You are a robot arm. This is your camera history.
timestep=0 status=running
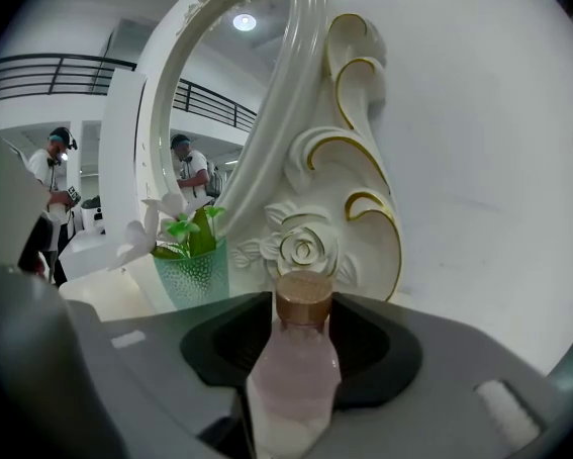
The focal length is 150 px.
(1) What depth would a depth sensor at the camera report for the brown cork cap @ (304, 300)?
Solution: 8.2 cm
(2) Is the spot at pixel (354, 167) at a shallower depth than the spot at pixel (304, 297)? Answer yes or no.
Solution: no
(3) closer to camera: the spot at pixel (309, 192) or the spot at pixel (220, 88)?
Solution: the spot at pixel (309, 192)
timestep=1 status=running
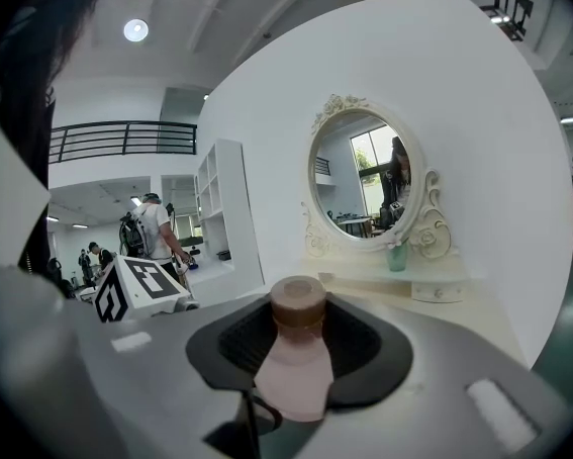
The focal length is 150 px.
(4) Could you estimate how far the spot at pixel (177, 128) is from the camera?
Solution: 270.9 cm
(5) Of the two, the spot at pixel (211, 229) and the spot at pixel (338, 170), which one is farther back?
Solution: the spot at pixel (211, 229)
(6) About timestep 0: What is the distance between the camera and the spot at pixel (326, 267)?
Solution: 12.3 cm
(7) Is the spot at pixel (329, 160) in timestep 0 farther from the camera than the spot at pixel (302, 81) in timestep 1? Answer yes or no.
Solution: no
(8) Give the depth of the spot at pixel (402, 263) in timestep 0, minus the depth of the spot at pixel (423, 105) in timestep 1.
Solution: -20.2 cm
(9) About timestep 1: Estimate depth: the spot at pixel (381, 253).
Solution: 54.0 cm
